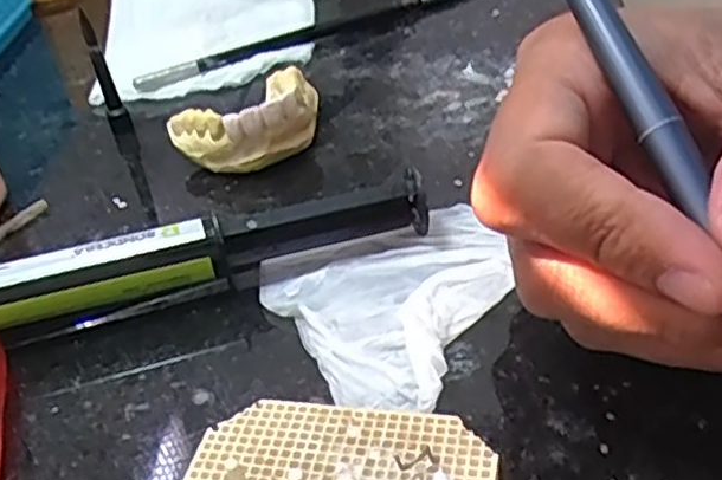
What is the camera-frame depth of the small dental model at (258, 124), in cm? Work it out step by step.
Edge pixels: (178, 151), (317, 91)
Actual size across the view ≈ 5.4 cm
Apparent size = √((317 - 178)² + (151 - 91)²) = 151 px
Focal length ≈ 800 px
Distance = focal length × actual size / apparent size = 800 × 5.4 / 151 = 28.6 cm
